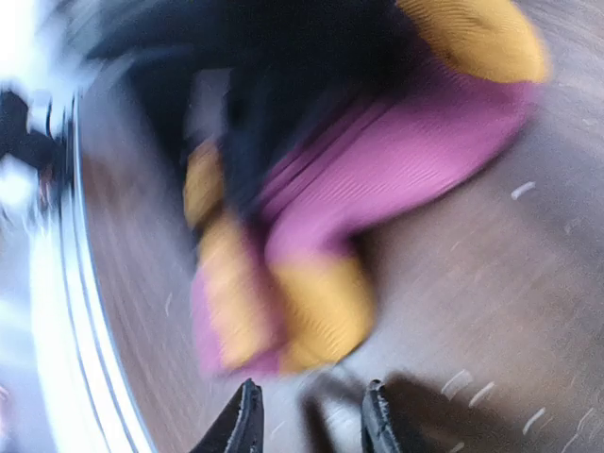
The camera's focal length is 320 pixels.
Input: Say the depth of the spot at pixel (298,435). In cm, please. Leave out the unit.
Output: 10.1
Input: Need depth of the spot at pixel (329,170) from the camera. In cm, please. Leave out the unit.
Output: 11.7
Input: Find how much deeper the spot at pixel (417,244) is than the spot at pixel (558,298) in this image. In cm, please. Leave out the unit.
Output: 3.0
Input: What's the distance to the spot at pixel (108,154) from the camera position? In cm, please. Leave out the unit.
Output: 27.5
